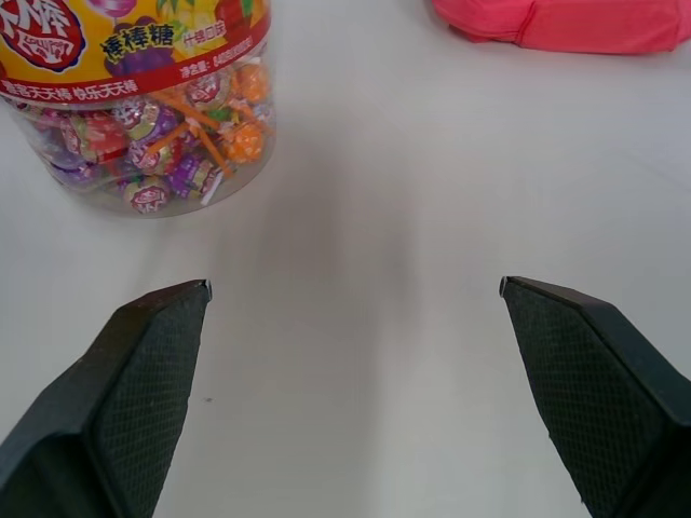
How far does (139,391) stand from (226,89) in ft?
0.528

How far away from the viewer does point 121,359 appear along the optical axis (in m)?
0.063

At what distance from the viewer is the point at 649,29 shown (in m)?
0.333

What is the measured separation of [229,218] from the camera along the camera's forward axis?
0.238 metres

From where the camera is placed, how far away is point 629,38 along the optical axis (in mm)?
339

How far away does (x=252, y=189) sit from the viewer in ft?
0.812

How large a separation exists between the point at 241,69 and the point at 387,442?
17.3 centimetres

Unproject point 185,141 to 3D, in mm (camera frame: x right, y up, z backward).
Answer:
(-73, 56, -202)

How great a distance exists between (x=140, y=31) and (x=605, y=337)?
0.557ft

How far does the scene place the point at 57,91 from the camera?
0.160m

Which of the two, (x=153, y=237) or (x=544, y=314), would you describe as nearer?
(x=544, y=314)

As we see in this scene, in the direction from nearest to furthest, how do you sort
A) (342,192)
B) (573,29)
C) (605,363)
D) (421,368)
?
(605,363) < (421,368) < (342,192) < (573,29)

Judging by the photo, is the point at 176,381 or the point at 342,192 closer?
the point at 176,381

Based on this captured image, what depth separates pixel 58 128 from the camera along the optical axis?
0.590 ft

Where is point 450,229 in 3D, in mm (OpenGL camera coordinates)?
(63, 17, -235)

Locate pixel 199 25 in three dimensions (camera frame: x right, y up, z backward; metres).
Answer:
(-0.053, 0.090, -0.161)

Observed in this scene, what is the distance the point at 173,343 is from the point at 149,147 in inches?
5.69

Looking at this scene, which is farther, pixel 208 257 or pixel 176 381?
pixel 208 257

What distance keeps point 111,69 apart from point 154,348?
0.434 ft

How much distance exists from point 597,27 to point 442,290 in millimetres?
284

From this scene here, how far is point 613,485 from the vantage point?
0.208 feet

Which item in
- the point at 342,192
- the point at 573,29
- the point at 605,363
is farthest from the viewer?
the point at 573,29

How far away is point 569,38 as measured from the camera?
0.342m
